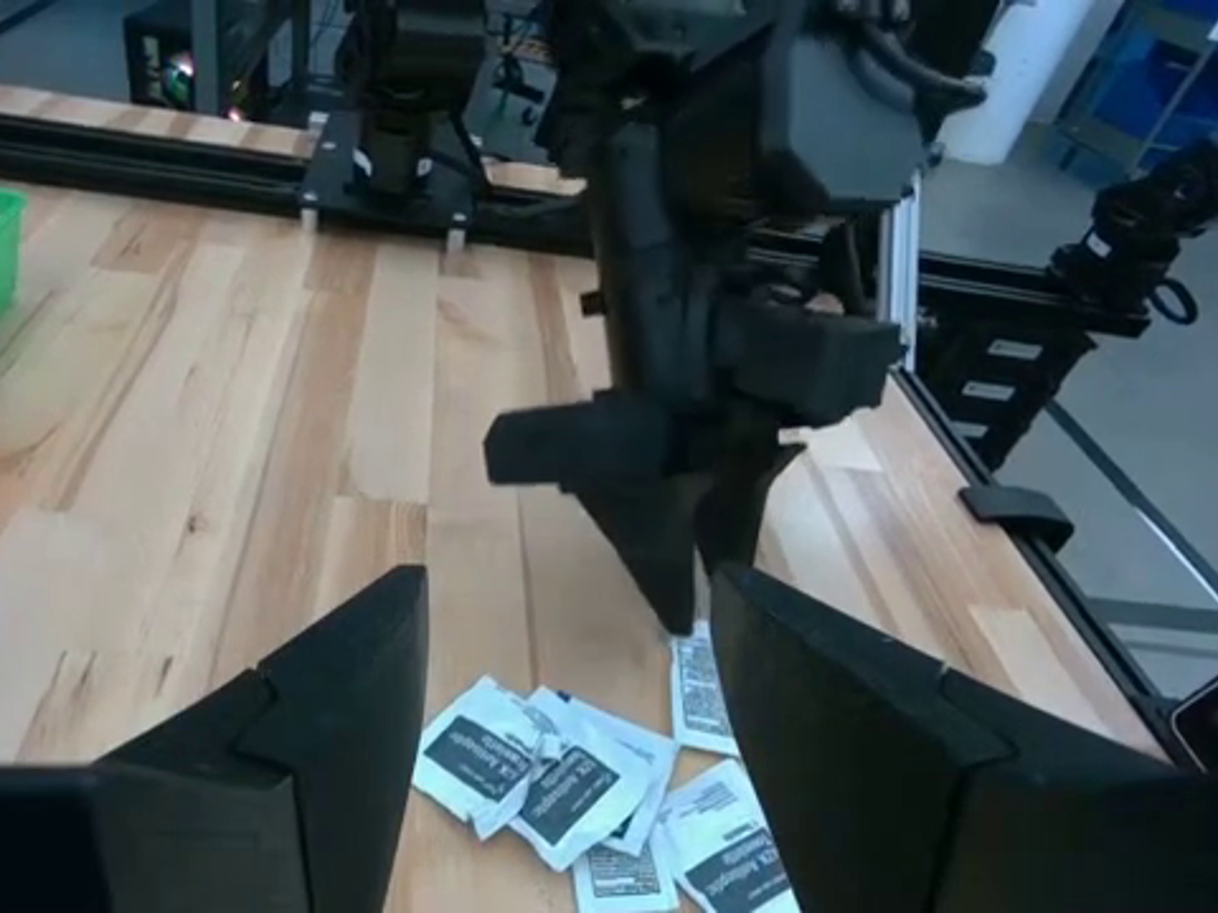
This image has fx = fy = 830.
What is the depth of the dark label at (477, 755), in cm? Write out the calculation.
True size ~ 3.2 cm
Edge pixels: (443, 733), (517, 782)
Size in pixels = sqrt((517 - 443)**2 + (782 - 733)**2) = 89 px
Distance = focal length * true size / size in pixels = 830 * 3.2 / 89 = 29.8 cm
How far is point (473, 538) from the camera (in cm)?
37.9
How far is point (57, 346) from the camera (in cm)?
44.1
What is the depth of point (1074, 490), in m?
2.06
